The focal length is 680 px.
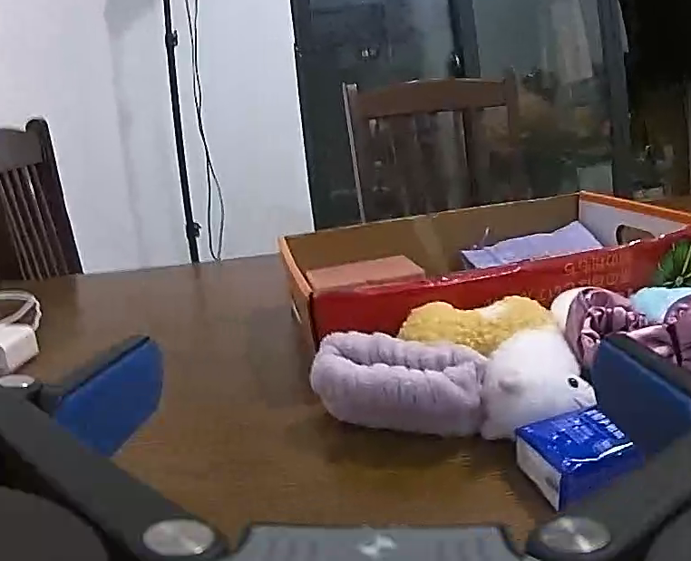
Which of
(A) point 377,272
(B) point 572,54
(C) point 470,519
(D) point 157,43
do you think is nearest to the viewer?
(C) point 470,519

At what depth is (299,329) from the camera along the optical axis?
0.598 meters

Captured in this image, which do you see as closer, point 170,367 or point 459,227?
point 170,367

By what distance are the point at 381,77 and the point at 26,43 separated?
1.311 meters

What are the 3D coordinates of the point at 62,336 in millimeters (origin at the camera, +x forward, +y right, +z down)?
(633, -280, 63)

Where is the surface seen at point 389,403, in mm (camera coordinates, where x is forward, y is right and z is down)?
(367, 23, 68)

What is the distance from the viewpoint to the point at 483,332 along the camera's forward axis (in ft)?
1.313

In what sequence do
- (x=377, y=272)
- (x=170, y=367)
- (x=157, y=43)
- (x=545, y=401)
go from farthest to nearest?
1. (x=157, y=43)
2. (x=377, y=272)
3. (x=170, y=367)
4. (x=545, y=401)

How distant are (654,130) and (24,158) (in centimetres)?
226.4

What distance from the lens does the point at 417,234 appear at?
675 millimetres

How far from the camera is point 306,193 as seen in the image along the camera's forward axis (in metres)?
2.207

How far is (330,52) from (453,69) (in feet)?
1.449

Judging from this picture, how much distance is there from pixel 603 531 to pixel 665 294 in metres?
0.422

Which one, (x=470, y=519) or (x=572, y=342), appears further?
(x=572, y=342)

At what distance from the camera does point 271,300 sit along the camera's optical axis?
27.24 inches

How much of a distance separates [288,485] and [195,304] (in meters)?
0.386

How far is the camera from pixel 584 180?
2.441m

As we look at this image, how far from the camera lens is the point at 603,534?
6.4 centimetres

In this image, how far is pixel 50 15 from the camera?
55.34 inches

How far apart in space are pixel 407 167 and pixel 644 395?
170.9 cm

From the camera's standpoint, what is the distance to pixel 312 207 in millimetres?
2325

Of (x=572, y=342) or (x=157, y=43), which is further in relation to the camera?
(x=157, y=43)

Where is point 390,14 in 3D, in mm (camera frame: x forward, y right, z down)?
(2214, 152, -917)
